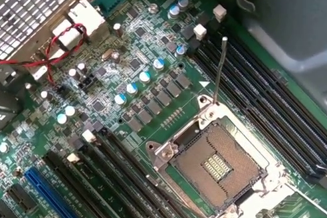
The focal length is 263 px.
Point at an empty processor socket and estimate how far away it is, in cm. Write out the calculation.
Location: (217, 171)
Edge pixels: (192, 139), (243, 193)
Span in the image = sqrt((243 - 192)^2 + (193 - 139)^2) = 74 px
Real span: about 5.9 cm
Distance = focal length * real span / span in the image = 263 * 5.9 / 74 = 21.0 cm
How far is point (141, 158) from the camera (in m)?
0.215
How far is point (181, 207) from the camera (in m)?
0.213
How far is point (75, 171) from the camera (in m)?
0.218
